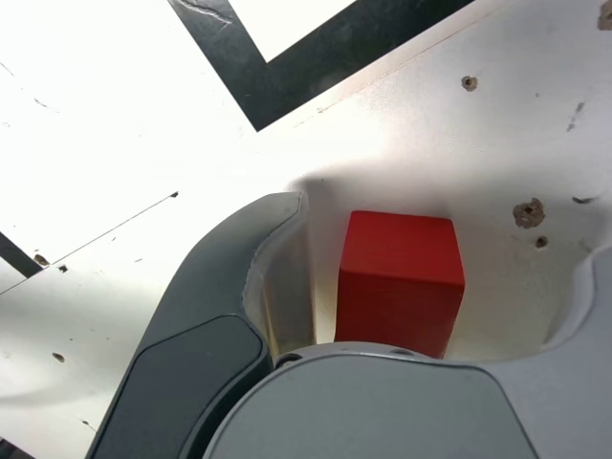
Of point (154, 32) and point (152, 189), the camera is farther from point (152, 189).
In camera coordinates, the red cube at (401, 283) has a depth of 4.6 inches.
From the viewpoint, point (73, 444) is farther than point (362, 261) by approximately 9.9 inches.
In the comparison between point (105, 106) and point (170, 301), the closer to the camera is point (170, 301).
